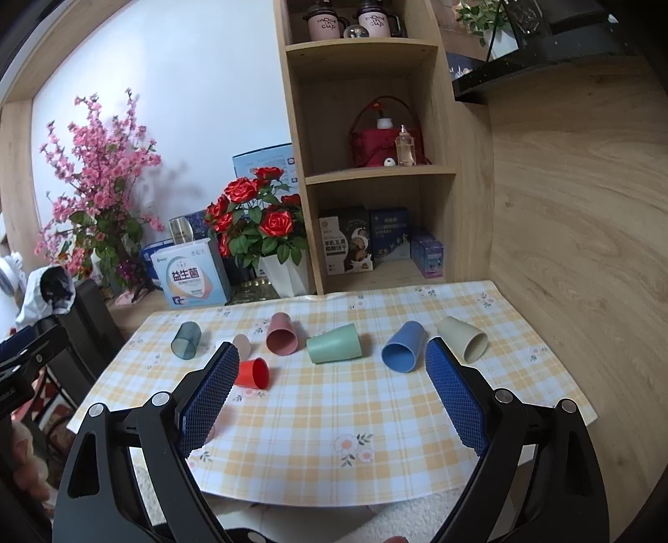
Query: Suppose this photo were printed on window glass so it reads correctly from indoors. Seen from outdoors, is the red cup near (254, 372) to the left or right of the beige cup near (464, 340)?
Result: Right
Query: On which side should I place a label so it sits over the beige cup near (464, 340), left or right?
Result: Right
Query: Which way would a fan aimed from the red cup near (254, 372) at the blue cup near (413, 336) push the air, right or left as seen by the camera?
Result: Right
